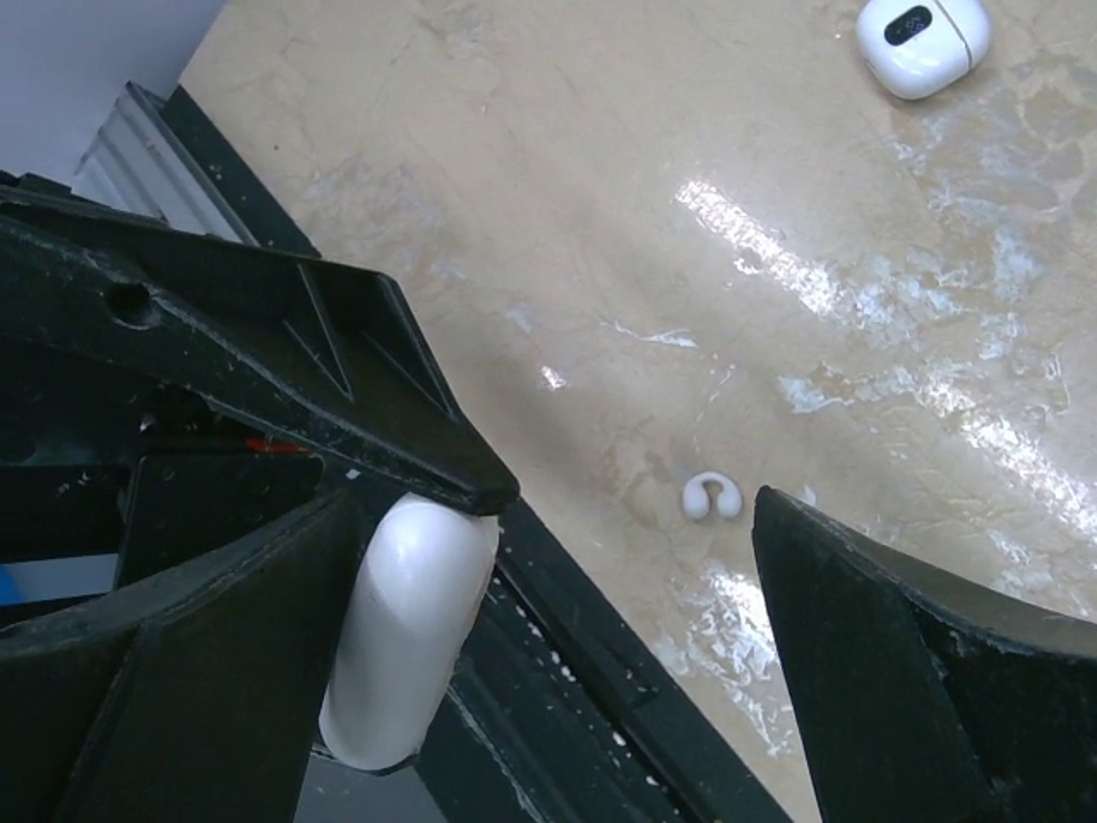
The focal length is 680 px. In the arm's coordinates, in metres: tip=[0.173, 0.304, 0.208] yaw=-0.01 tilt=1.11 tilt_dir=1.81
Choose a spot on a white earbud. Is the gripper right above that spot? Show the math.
White earbud: at (695, 496)
Going straight down, the gripper lands at: (555, 502)
Error right in the picture ~ -0.016 m, after correcting for the viewing angle (in raw pixels, the point is right of the landing spot)
Error up in the picture ~ 0.012 m
Picture right, in the arm's axes = (cos(yaw), sin(yaw)) = (cos(-0.01), sin(-0.01)) = (1.000, -0.010)
Picture up, in the arm's axes = (-sin(yaw), cos(yaw)) = (0.010, 1.000)
Move = error right * picture right + error up * picture up = -0.016 * (1.000, -0.010) + 0.012 * (0.010, 1.000) = (-0.016, 0.012) m
Goal = tip + move = (0.173, 0.304) + (-0.016, 0.012) = (0.157, 0.316) m
Distance to move = sqrt((-0.016)**2 + 0.012**2) = 0.02000 m
Lined up (within 0.02 m)? 0.02000 >= 0.02, so no
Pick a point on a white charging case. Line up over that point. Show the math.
White charging case: at (919, 43)
Going straight down, the gripper lands at: (555, 502)
Error right in the picture ~ 0.094 m
Error up in the picture ~ 0.201 m
Picture right, in the arm's axes = (cos(yaw), sin(yaw)) = (cos(-0.01), sin(-0.01)) = (1.000, -0.010)
Picture up, in the arm's axes = (-sin(yaw), cos(yaw)) = (0.010, 1.000)
Move = error right * picture right + error up * picture up = 0.094 * (1.000, -0.010) + 0.201 * (0.010, 1.000) = (0.096, 0.200) m
Goal = tip + move = (0.173, 0.304) + (0.096, 0.200) = (0.269, 0.504) m
Distance to move = sqrt(0.096**2 + 0.200**2) = 0.222 m
Lined up before the move (within 0.02 m)? 0.222 >= 0.02, so no
